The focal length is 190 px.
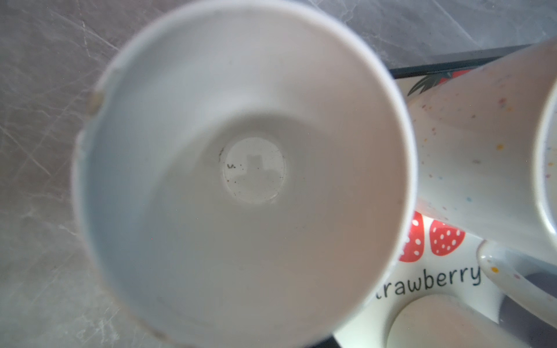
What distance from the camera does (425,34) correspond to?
158 millimetres

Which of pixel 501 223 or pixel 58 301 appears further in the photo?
pixel 58 301

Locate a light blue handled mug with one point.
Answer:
[241,168]

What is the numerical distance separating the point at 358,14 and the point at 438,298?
221 millimetres

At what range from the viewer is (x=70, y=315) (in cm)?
15.2

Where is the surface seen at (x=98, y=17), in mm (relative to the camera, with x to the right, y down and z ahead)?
(-127, -105, 143)

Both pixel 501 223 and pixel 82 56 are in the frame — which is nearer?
pixel 501 223

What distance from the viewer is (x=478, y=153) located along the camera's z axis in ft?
0.256

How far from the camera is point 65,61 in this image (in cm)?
14.3

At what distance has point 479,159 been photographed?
0.078 meters

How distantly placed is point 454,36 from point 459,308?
201 millimetres

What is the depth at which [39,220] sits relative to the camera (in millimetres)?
147

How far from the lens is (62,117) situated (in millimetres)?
145

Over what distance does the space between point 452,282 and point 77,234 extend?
1.009ft

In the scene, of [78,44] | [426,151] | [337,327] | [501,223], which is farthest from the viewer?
[78,44]

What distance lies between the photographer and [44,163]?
0.477 ft

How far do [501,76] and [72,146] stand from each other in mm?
252

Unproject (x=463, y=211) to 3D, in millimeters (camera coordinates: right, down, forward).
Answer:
(91, 18, 92)
